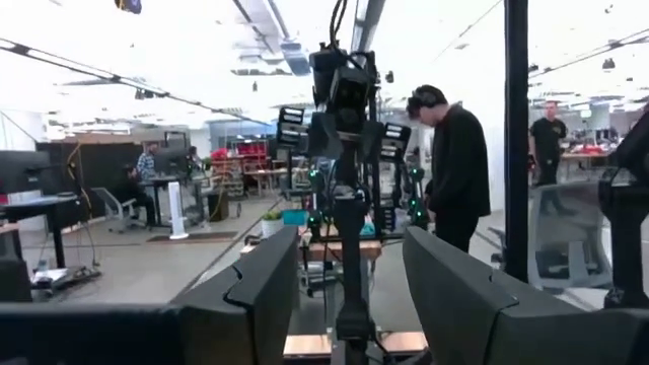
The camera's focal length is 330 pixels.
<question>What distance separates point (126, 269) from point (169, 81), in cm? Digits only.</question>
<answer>303.6</answer>
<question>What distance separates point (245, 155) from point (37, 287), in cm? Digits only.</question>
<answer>342.5</answer>
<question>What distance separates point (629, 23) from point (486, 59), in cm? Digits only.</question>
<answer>169.7</answer>
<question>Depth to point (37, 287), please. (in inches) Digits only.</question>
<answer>137.8</answer>
